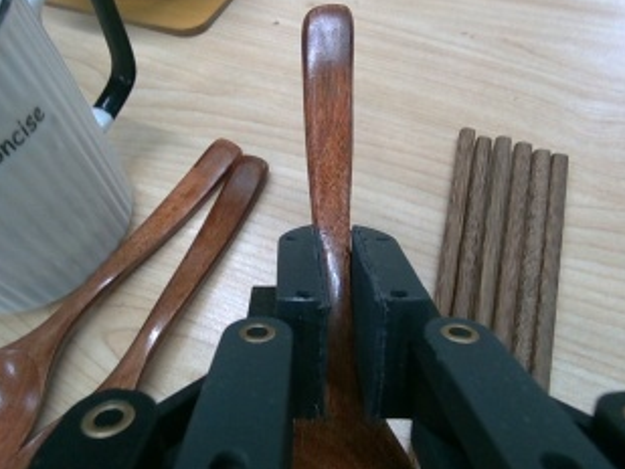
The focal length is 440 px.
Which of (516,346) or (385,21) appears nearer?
(516,346)

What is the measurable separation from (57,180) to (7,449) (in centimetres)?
8.8

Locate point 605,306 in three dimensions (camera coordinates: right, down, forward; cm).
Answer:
(10.8, 2.7, 16.5)

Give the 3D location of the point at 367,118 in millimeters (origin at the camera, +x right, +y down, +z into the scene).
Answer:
(27, -58, 218)

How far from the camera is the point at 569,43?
24.3 centimetres

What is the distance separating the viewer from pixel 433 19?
25.8cm

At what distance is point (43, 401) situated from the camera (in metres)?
0.145

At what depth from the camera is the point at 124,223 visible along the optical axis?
17.8 cm

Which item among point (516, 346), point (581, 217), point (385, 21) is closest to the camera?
point (516, 346)

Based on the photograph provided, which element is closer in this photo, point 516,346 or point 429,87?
point 516,346

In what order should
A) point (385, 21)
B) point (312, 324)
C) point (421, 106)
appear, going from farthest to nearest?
point (385, 21)
point (421, 106)
point (312, 324)

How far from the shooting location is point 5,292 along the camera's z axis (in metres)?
0.150

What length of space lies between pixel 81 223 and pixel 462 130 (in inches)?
6.50

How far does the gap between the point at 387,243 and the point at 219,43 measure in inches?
8.24

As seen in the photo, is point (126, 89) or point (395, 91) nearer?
point (126, 89)

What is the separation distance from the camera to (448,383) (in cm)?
6.1

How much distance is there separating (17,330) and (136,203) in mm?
70

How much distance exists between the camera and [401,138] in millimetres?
211

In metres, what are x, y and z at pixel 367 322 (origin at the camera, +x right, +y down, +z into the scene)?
(0.010, 0.016, 0.080)

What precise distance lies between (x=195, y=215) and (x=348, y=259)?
0.377 ft

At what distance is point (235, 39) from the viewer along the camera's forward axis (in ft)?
0.837

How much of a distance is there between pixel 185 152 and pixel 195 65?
6.4cm

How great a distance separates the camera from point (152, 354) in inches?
5.96
